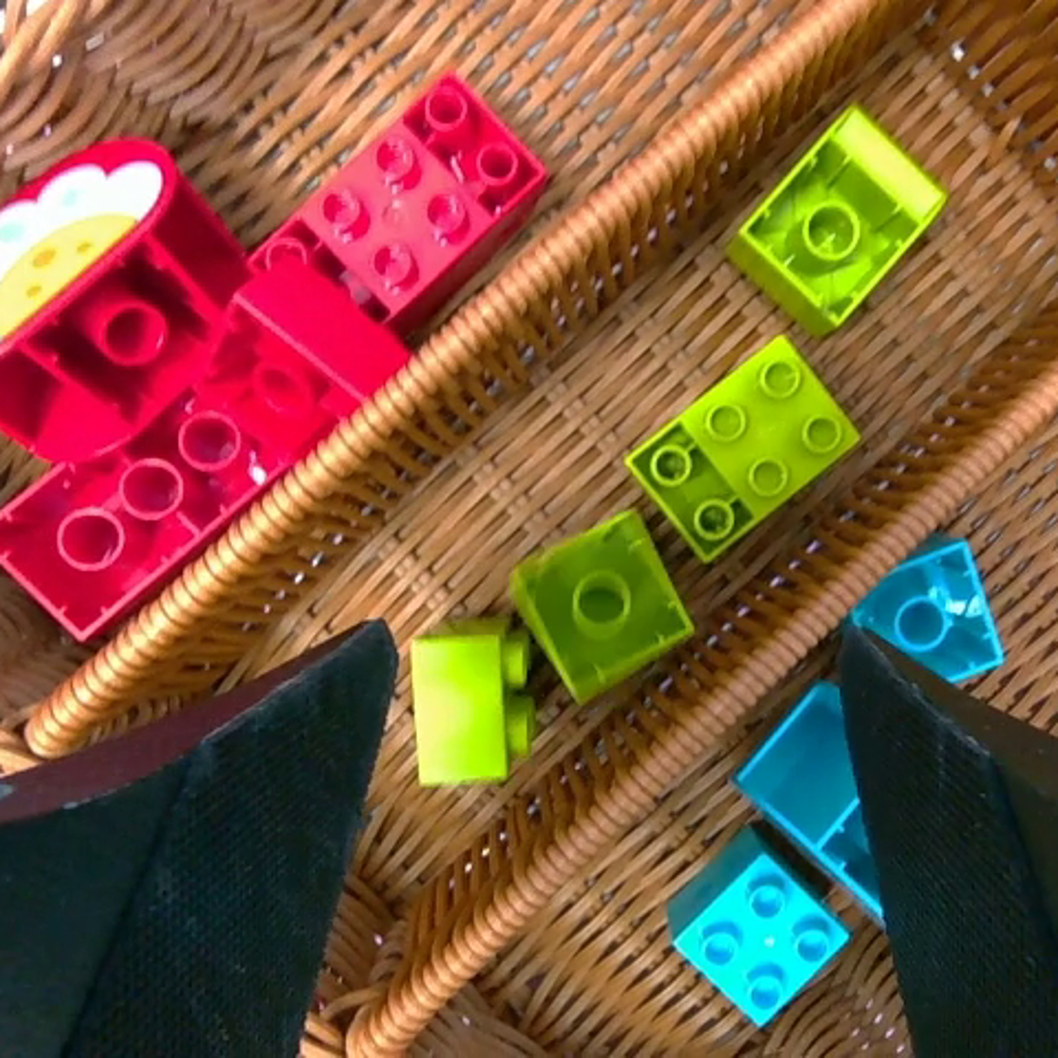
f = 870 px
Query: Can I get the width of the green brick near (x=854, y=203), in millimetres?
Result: Best guess: 44 millimetres.
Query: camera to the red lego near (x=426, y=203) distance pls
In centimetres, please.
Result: That's 19.0 centimetres.
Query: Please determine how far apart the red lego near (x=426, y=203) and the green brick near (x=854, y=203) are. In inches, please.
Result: Roughly 3.8 inches.
